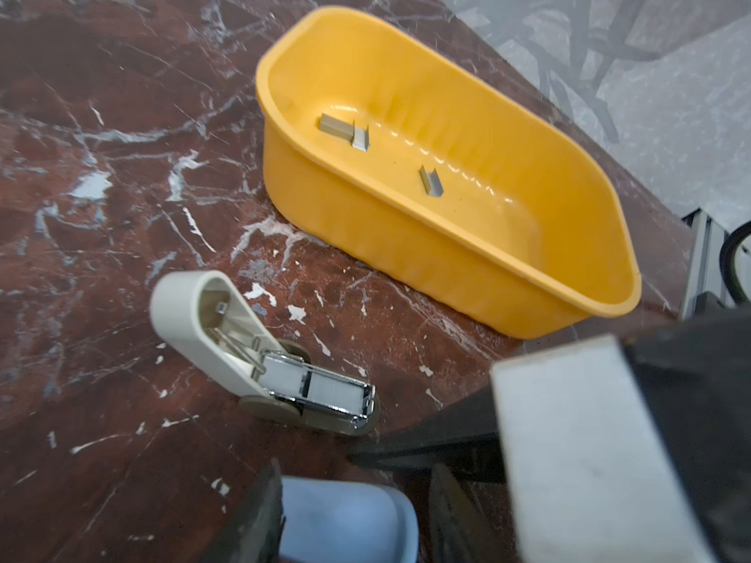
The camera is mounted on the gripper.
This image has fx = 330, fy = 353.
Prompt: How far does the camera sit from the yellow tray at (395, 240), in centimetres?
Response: 18.0 centimetres.

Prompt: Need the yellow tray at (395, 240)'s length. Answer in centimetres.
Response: 23.4 centimetres.

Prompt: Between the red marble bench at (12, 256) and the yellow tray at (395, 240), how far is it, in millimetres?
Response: 178 millimetres.

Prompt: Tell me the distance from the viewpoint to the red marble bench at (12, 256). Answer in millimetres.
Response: 148 millimetres.

